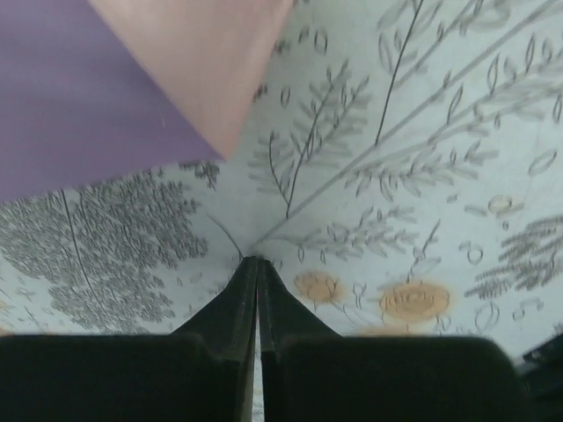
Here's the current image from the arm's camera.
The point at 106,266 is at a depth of 17 centimeters.
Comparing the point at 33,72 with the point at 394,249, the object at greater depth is the point at 394,249.
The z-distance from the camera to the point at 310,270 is 15 centimeters.
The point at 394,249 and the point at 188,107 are 8 centimeters apart.
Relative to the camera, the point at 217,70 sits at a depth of 9 centimeters.
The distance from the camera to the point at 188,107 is 10 centimeters.
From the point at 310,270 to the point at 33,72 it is 11 centimeters.
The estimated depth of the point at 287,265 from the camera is 15 centimeters.
